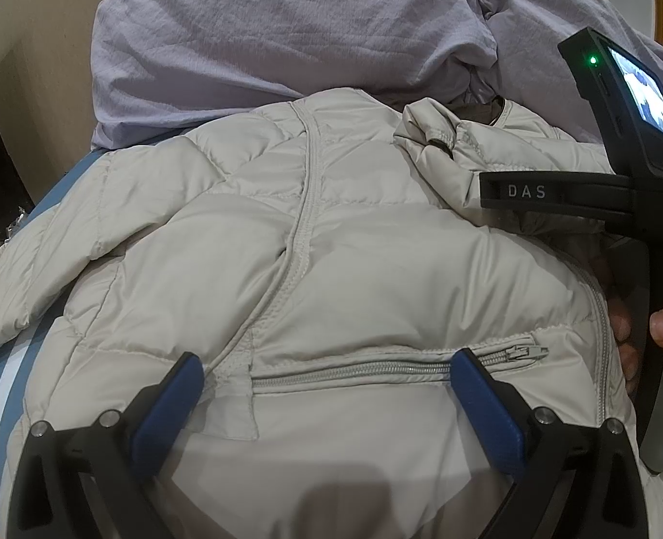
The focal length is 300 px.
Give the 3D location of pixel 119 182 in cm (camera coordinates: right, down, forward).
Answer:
(-16.2, -6.7, 17.8)

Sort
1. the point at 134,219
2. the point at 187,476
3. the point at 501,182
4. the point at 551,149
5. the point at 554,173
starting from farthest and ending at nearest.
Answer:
the point at 551,149
the point at 134,219
the point at 501,182
the point at 554,173
the point at 187,476

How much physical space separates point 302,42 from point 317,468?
0.38 meters

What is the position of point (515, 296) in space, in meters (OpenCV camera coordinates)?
(0.080, 0.011, 0.111)

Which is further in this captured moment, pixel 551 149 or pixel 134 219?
pixel 551 149

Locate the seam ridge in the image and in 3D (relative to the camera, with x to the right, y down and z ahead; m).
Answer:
(298, 229), at (-0.017, -0.021, 0.157)

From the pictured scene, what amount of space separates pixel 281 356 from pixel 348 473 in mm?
48

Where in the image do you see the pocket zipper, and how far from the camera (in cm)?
[378, 371], 10.2 cm

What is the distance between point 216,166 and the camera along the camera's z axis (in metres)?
0.21

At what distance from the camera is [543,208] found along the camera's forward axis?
0.11 meters

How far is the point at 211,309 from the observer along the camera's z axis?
118 millimetres

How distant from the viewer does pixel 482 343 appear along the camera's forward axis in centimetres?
10.9

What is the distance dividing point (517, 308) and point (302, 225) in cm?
11.5

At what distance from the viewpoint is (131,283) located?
0.14 meters

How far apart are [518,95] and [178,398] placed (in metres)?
0.46

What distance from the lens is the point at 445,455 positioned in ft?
0.27

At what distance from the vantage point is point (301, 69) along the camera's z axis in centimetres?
29.7

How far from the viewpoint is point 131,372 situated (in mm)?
93

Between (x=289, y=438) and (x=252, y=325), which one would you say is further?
(x=252, y=325)
